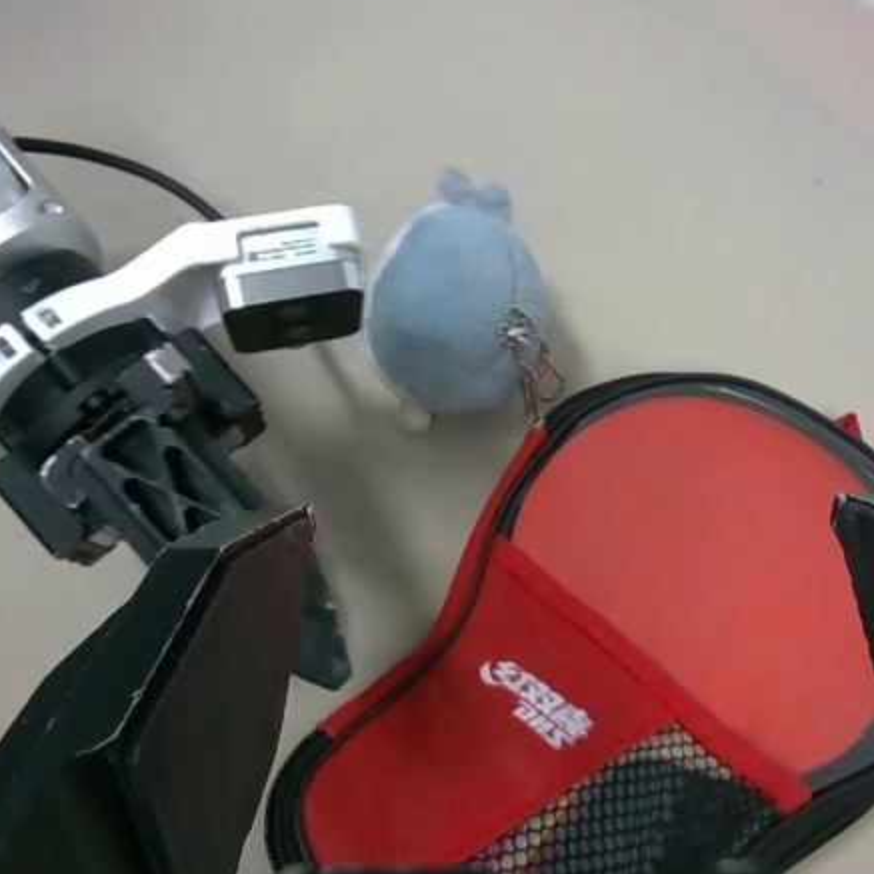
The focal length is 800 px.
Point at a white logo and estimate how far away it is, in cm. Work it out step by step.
Position in the image: (543, 711)
Edge pixels: (480, 668), (580, 737)
Span in pixels = √((580 - 480)² + (737 - 668)²) = 121 px
Actual span ≈ 3.6 cm
Distance from the camera = focal length · actual span / span in pixels = 800 · 3.6 / 121 = 23.8 cm
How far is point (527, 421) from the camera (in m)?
0.319
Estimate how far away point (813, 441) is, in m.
0.330
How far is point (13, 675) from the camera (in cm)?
23.8
